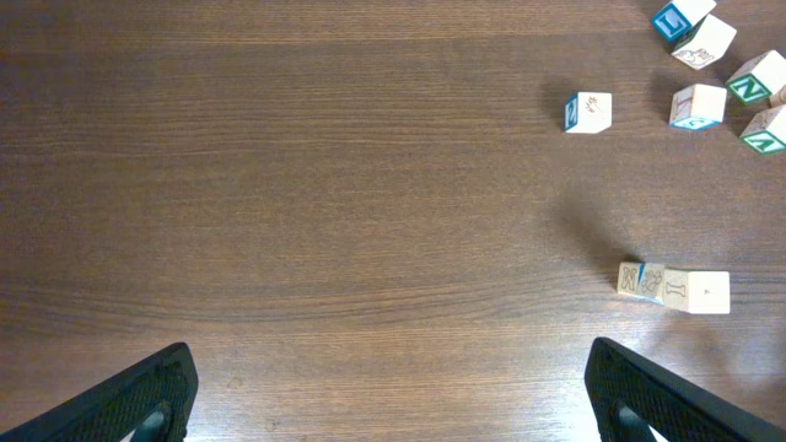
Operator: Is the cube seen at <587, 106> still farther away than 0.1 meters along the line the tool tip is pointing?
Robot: Yes.
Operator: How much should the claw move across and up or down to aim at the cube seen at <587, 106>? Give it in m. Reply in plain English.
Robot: 0.175 meters to the right and 0.009 meters up, then it's aligned.
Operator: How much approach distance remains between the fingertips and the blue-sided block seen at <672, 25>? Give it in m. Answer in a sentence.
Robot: The blue-sided block seen at <672, 25> is 0.352 meters ahead.
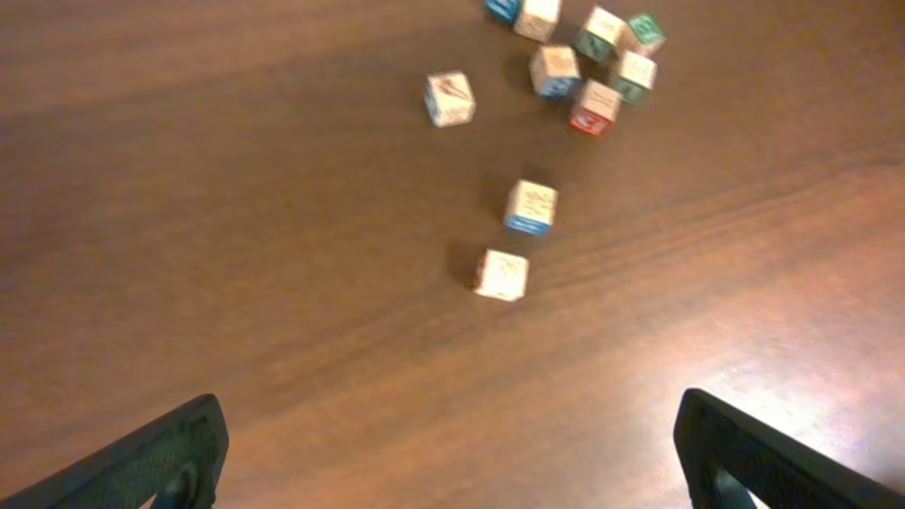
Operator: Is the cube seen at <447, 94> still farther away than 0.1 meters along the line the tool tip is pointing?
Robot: Yes.
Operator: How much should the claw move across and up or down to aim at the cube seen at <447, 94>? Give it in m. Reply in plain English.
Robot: 0.005 meters to the left and 0.026 meters up, then it's aligned.
